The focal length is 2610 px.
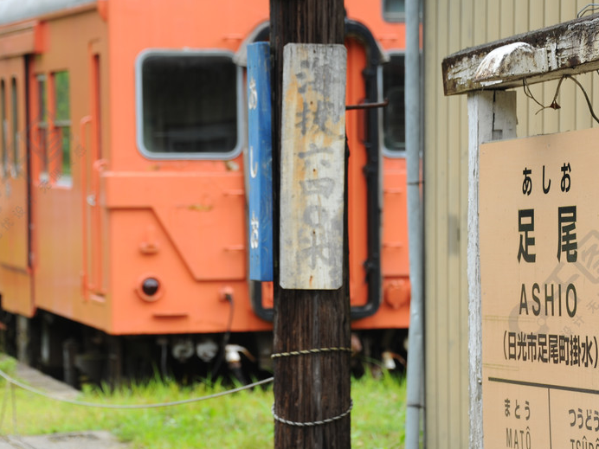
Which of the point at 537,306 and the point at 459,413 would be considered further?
the point at 459,413

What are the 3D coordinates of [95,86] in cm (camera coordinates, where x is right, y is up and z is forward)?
(-147, 99, 1875)

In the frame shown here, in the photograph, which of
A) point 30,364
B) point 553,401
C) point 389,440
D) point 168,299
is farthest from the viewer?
point 30,364

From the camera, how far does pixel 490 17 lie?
11217mm

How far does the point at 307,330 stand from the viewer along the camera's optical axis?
9.55 metres

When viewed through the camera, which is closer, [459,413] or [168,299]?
[459,413]

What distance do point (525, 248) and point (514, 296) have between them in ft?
0.54

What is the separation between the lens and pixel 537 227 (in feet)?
23.9

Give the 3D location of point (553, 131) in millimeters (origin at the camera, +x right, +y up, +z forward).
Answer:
(980, 361, 10058)

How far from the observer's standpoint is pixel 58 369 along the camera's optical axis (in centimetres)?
2407

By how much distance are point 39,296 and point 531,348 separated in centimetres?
1487

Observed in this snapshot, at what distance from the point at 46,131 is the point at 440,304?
9726 millimetres

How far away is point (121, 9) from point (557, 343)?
1115 centimetres

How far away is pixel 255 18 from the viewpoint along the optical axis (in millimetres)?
18241

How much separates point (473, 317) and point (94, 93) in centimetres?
1118

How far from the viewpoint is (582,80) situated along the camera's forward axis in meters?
9.68

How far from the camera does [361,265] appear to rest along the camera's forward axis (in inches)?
740

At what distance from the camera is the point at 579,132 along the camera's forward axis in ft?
22.7

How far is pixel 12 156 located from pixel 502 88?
51.2 feet

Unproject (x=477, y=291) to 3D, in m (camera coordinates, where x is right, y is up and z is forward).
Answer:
(0.53, -0.20, 7.79)

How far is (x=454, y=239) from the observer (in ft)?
38.9

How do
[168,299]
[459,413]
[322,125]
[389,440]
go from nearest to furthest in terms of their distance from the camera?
[322,125] → [459,413] → [389,440] → [168,299]
